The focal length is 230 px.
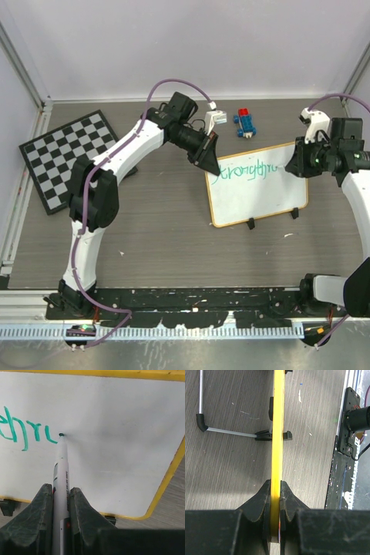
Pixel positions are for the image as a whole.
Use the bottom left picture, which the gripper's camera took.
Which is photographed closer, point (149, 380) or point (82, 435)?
point (149, 380)

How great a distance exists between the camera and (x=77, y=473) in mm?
229

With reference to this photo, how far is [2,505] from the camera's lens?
30.5cm

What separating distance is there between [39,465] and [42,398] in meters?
0.089

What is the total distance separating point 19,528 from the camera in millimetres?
79

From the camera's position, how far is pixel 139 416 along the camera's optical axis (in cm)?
15.5

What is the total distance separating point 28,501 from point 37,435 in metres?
0.154

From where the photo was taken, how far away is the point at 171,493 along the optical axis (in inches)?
12.54

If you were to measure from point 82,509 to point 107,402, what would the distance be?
0.246 feet

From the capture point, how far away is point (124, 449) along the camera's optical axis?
0.185 metres

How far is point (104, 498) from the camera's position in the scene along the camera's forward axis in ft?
0.868

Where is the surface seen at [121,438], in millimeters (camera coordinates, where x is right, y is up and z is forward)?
(21, 18, 175)

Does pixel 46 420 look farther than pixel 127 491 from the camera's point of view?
No

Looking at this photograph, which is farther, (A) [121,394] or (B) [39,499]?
(A) [121,394]

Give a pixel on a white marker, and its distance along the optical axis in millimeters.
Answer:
(59, 466), 148 millimeters

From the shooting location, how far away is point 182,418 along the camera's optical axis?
151 millimetres

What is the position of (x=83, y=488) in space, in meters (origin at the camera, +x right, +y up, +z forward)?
(-0.010, -0.028, 0.253)

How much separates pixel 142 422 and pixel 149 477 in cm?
7.0
